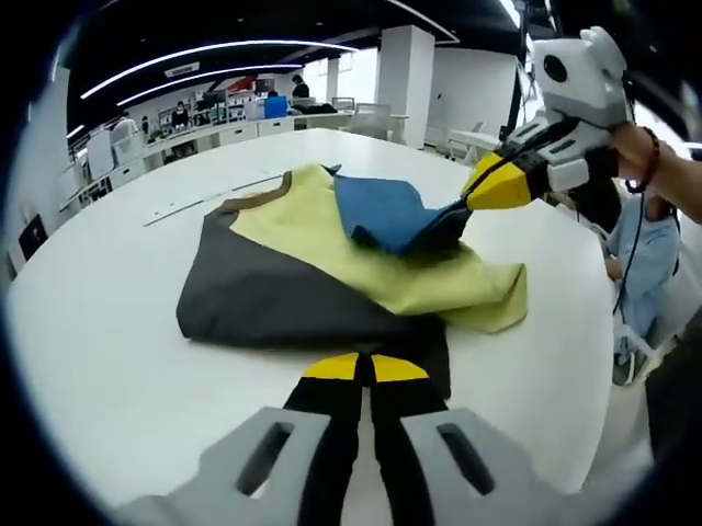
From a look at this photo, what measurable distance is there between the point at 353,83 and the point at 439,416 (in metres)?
6.584

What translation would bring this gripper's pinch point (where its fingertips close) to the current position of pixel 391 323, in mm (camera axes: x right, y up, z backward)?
(21, 9, -15)

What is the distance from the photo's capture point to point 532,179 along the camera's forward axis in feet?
0.386

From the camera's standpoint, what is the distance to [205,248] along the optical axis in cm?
20.3

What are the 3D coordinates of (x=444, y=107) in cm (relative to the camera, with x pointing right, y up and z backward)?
(184.4, 330.2, -413.0)

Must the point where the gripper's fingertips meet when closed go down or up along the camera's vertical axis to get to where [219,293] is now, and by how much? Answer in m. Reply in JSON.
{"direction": "up", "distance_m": 0.023}

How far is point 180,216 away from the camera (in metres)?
0.278

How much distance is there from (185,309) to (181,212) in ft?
0.808

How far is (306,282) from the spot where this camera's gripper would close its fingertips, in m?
0.058

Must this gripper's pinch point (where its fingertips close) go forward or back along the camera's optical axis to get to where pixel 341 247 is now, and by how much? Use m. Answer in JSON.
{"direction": "forward", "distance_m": 0.081}

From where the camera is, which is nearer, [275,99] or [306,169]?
[306,169]

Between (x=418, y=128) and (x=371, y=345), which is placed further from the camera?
(x=418, y=128)

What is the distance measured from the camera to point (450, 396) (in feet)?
0.381

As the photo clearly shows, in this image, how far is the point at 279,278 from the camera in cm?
15.7

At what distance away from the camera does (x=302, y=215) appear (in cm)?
26.8

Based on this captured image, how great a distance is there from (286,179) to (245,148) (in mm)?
489

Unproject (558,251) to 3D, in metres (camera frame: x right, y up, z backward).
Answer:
(0.305, 0.008, -0.261)

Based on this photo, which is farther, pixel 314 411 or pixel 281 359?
pixel 281 359

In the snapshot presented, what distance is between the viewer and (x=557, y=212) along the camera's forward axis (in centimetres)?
40.3

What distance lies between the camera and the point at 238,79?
4306 mm

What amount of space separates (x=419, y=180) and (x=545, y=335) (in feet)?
1.158

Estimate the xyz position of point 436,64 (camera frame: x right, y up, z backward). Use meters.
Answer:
(1.685, 4.365, -3.680)

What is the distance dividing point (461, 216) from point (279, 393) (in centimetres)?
17.6

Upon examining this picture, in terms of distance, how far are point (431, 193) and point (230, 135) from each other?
2.162 meters

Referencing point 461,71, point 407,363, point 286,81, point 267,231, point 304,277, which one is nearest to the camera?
point 407,363

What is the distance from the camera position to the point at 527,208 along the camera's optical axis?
37.6cm

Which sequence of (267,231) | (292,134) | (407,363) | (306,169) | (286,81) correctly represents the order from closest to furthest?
(407,363)
(267,231)
(306,169)
(292,134)
(286,81)
